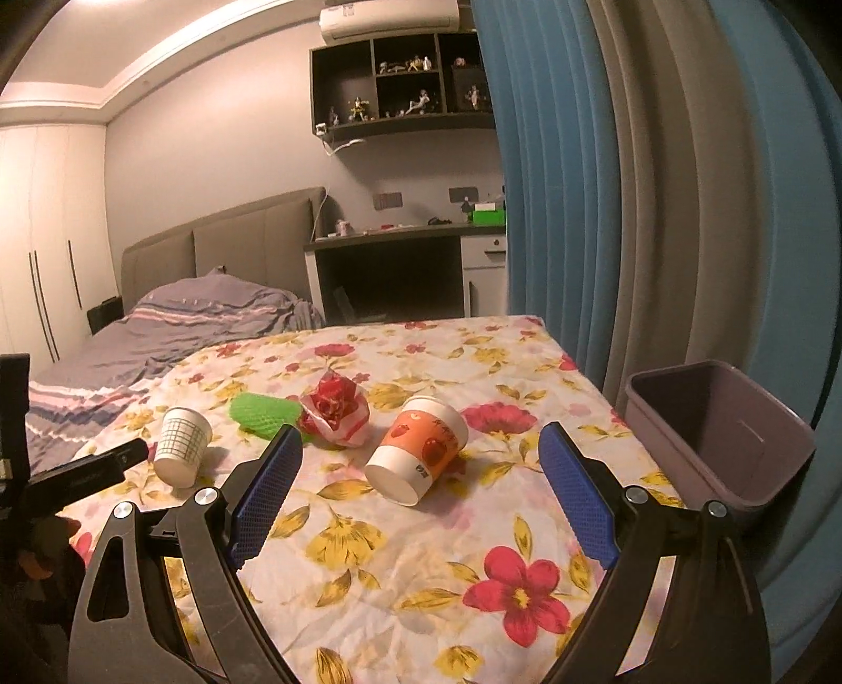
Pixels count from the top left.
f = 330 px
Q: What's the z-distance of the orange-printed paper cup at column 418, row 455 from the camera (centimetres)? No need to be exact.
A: 25cm
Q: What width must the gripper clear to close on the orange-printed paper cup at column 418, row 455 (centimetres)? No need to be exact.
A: 6cm
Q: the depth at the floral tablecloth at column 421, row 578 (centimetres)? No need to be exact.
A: 19cm
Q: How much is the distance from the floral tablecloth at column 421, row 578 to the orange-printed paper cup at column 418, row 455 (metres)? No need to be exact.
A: 0.10m
